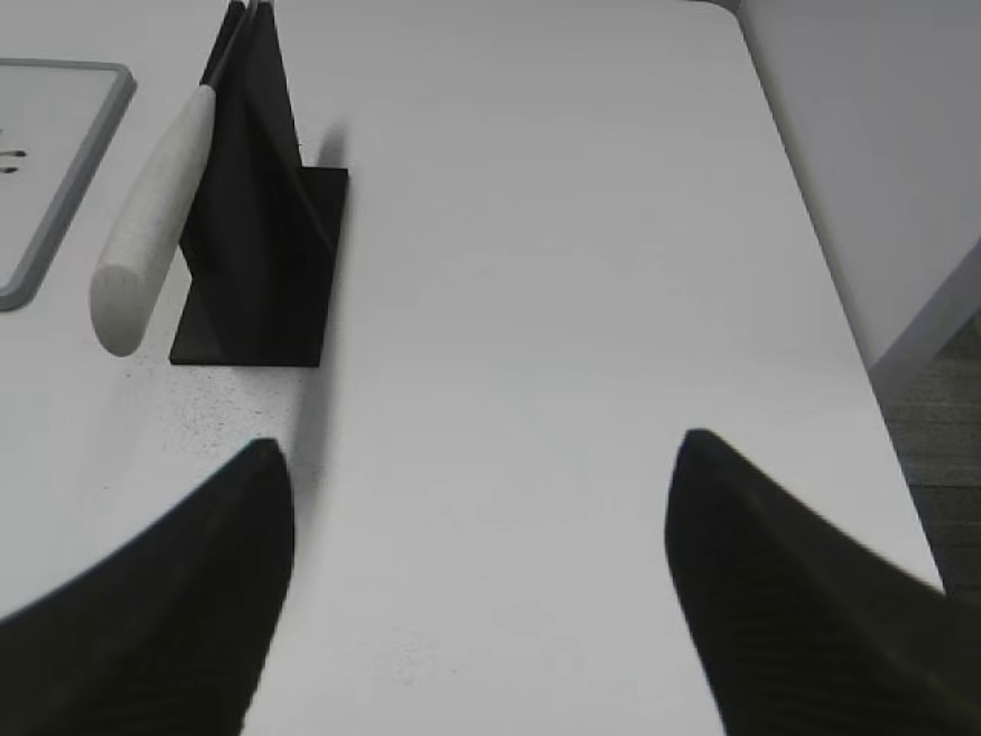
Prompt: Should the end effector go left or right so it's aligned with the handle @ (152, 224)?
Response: Left, no doubt.

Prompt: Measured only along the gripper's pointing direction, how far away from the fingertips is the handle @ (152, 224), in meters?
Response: 0.166m ahead.

